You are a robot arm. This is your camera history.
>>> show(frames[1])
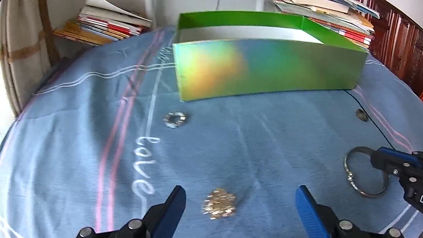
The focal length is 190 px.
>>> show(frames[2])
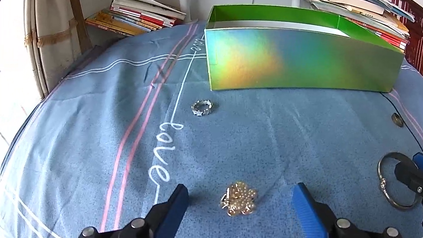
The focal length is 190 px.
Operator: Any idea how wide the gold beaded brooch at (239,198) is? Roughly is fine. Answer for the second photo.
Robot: ~0.02 m
